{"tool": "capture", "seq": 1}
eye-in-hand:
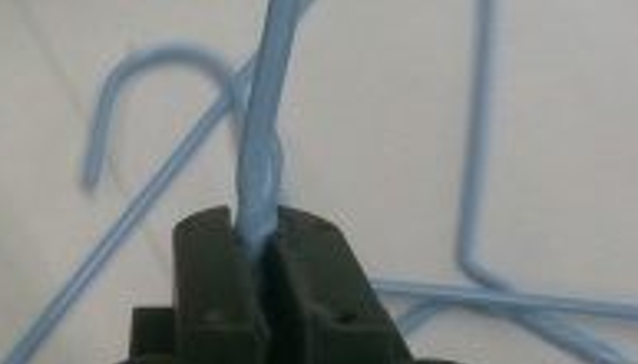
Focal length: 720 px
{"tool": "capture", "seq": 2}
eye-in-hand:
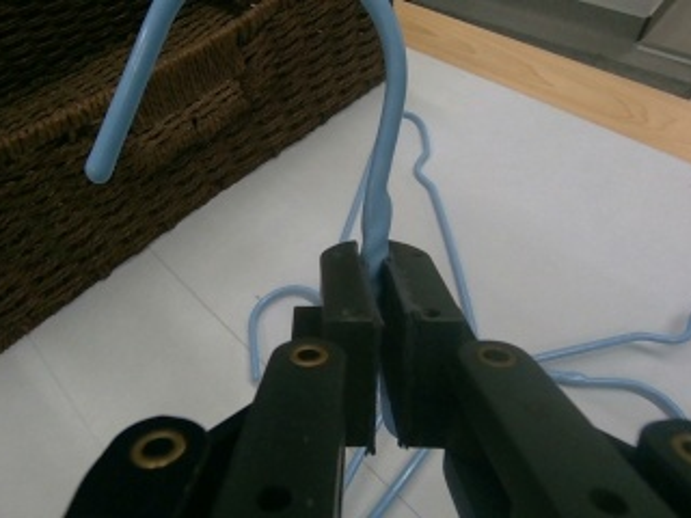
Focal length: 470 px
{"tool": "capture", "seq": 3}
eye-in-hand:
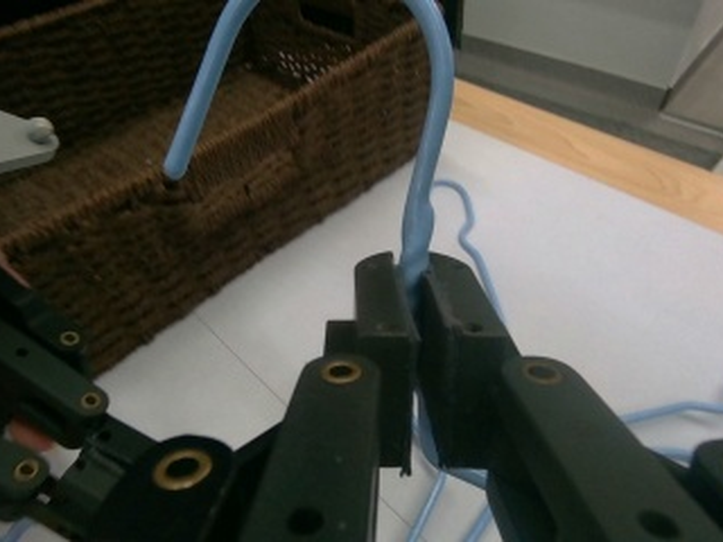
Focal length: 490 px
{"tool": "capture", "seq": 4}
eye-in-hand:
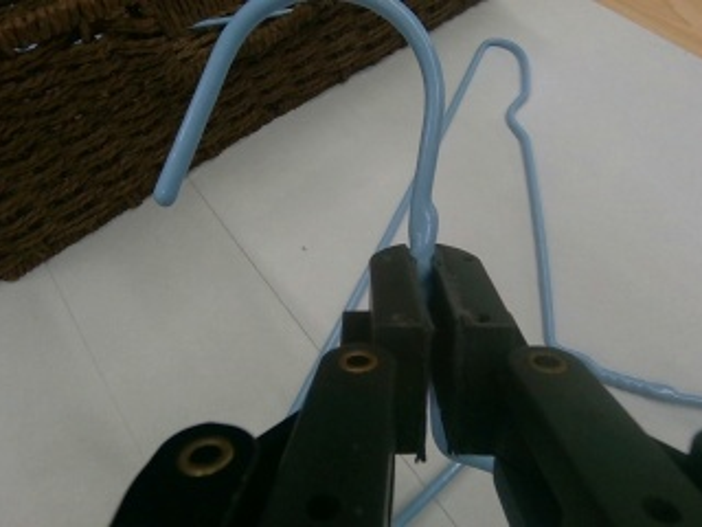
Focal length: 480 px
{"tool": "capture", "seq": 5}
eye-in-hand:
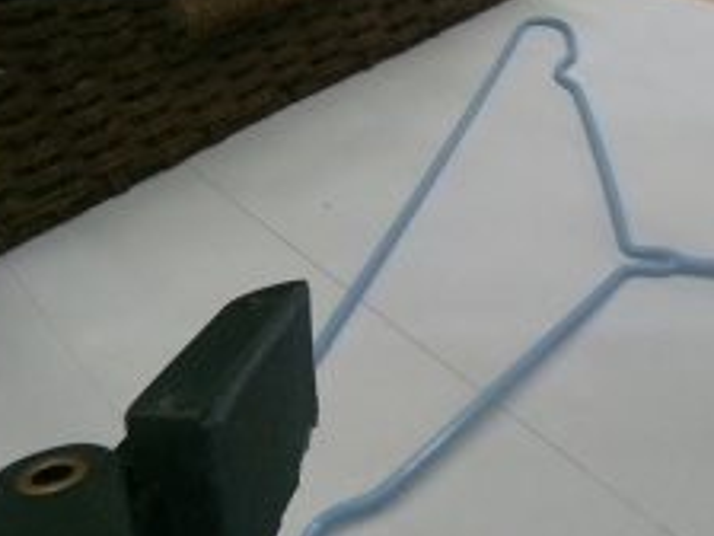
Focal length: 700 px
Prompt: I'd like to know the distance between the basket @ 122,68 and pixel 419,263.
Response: approximately 16.6 centimetres

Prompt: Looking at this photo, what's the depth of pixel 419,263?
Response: approximately 27.9 centimetres

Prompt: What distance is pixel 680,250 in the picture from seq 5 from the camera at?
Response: approximately 25.2 centimetres

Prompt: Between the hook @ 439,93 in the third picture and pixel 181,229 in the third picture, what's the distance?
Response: approximately 21.4 centimetres

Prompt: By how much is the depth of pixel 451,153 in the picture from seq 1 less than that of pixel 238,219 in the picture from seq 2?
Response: 6.9 centimetres

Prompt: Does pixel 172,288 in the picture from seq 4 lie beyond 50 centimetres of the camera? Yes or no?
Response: no

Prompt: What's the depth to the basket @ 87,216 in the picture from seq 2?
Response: approximately 27.7 centimetres

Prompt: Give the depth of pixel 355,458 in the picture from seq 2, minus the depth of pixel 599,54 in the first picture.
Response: -6.1 centimetres

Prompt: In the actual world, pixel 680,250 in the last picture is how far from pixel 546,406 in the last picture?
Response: approximately 9.0 centimetres

